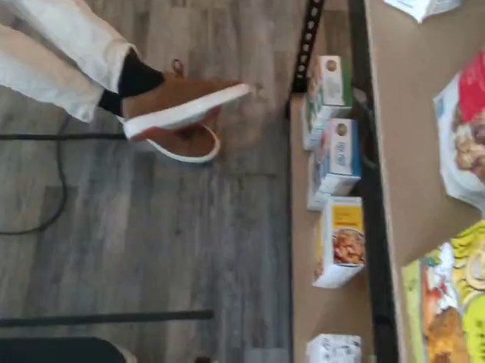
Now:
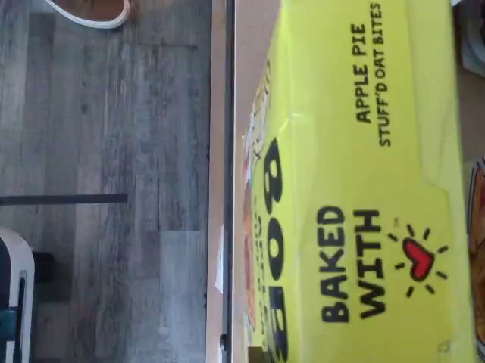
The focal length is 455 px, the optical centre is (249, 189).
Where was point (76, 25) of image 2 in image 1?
[174, 161]
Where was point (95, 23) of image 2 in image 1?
[190, 158]
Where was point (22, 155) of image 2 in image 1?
[122, 274]
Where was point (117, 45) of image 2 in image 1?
[207, 177]
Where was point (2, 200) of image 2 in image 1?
[102, 317]
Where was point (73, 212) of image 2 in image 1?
[164, 328]
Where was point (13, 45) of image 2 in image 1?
[119, 179]
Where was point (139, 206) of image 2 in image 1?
[225, 323]
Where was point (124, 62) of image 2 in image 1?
[213, 190]
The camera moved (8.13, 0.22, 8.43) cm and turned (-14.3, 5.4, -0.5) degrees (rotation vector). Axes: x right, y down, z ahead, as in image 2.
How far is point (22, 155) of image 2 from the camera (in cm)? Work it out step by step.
Same point in image 1: (122, 274)
Lens distortion: small
Corrected for the turn = (122, 274) rotated by (14.3, -5.4, 0.5) degrees = (76, 159)
Parallax in x = 76 - 22 = 54 px
Pixels from centre = 76 - 249 = -173 px
Depth = (focal length · move right - pixels from centre · move ahead) / parallax = (455 · 8.13 - (-173) · 8.43) / 54 = (3699.15 - (-1458.39)) / 54 = 5157.54 / 54 = 95.5 cm
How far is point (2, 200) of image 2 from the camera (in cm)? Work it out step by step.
Same point in image 1: (102, 317)
Lens distortion: small
Corrected for the turn = (102, 317) rotated by (14.3, -5.4, 0.5) degrees = (59, 201)
Parallax in x = 59 - 2 = 57 px
Pixels from centre = 59 - 249 = -190 px
Depth = (focal length · move right - pixels from centre · move ahead) / parallax = (455 · 8.13 - (-190) · 8.43) / 57 = (3699.15 - (-1601.7)) / 57 = 5300.85 / 57 = 93.0 cm
